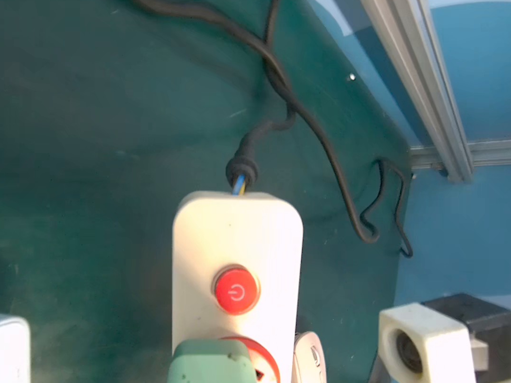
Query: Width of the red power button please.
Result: 1.5 cm.
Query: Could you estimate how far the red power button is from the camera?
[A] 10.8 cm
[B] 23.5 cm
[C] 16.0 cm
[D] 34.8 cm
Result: A
